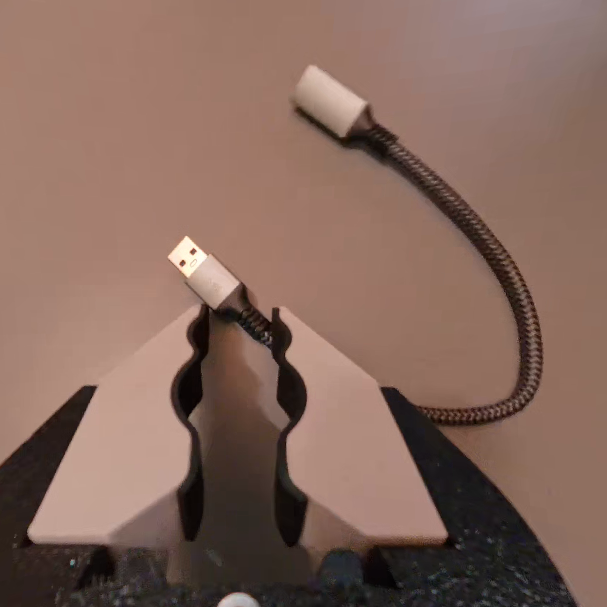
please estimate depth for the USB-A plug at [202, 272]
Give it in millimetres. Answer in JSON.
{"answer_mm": 146}

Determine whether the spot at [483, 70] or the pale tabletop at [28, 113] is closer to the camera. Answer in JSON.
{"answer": "pale tabletop at [28, 113]"}

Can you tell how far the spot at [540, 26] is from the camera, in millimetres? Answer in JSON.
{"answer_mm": 207}

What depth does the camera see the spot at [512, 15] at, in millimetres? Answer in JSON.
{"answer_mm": 207}

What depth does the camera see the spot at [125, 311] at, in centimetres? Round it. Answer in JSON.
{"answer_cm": 15}

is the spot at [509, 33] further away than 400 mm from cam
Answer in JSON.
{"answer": false}

